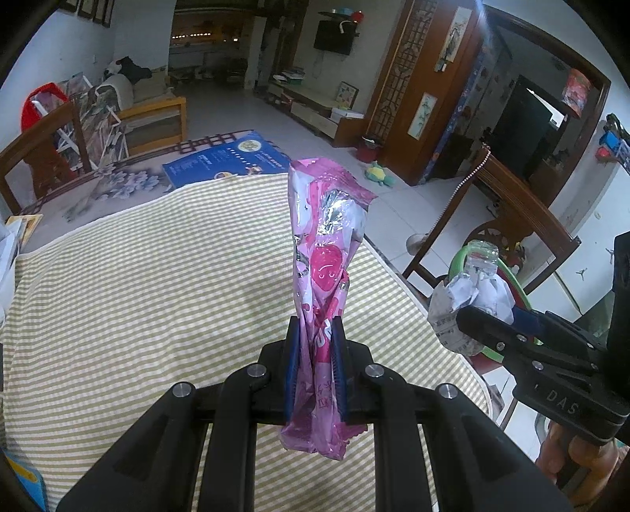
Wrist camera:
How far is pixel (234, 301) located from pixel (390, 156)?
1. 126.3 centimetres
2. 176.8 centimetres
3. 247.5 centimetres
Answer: 3
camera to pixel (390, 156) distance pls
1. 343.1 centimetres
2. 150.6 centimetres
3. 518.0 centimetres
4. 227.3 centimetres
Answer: 4
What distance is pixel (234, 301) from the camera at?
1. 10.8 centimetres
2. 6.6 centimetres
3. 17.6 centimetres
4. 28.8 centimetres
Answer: 4
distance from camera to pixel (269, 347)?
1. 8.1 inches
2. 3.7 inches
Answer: 2
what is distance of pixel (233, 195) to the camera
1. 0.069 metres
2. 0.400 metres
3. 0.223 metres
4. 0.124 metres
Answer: 2
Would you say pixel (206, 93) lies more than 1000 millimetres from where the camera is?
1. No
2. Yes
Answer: 2
